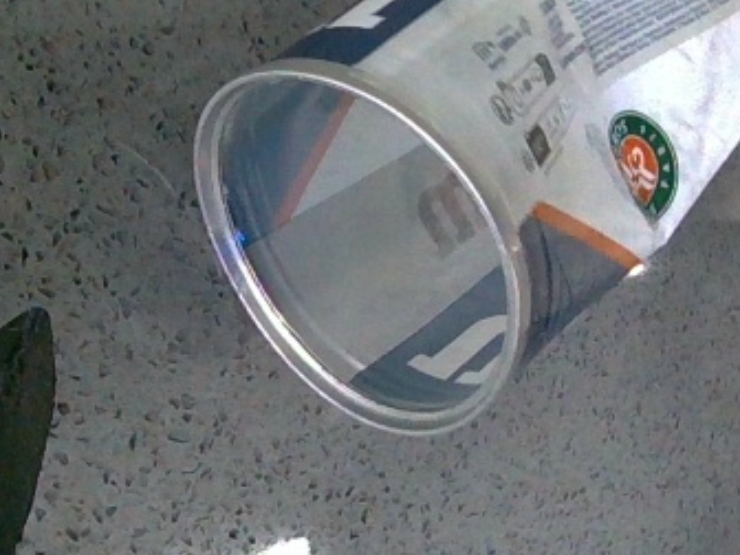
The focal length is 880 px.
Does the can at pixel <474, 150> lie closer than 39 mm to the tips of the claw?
No

